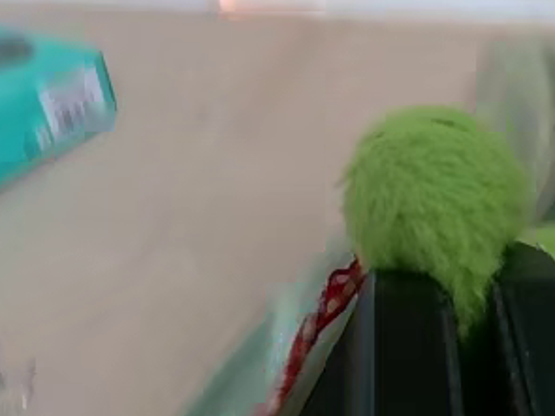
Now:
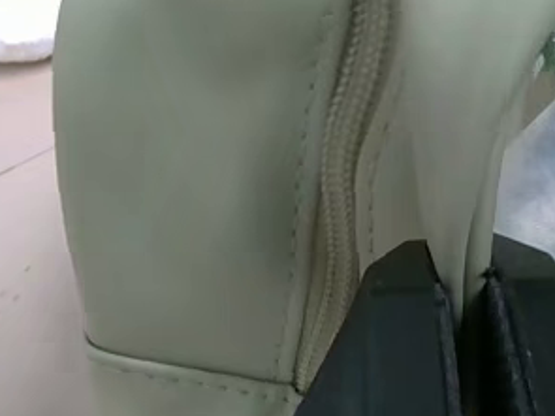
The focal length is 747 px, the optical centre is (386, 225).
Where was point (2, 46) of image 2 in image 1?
out of view
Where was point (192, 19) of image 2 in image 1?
out of view
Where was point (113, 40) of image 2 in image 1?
out of view
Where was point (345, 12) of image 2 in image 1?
out of view
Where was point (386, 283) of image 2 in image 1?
on the gripper
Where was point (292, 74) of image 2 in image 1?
out of view
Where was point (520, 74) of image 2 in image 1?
out of view
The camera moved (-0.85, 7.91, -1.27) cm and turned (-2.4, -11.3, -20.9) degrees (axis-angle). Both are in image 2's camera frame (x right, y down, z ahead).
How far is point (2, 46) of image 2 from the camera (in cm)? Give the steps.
In image 1: out of view, so can't triangulate
Depth ≈ 29.2 cm
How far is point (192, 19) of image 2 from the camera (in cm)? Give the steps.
In image 1: out of view, so can't triangulate
Depth ≈ 10.1 cm
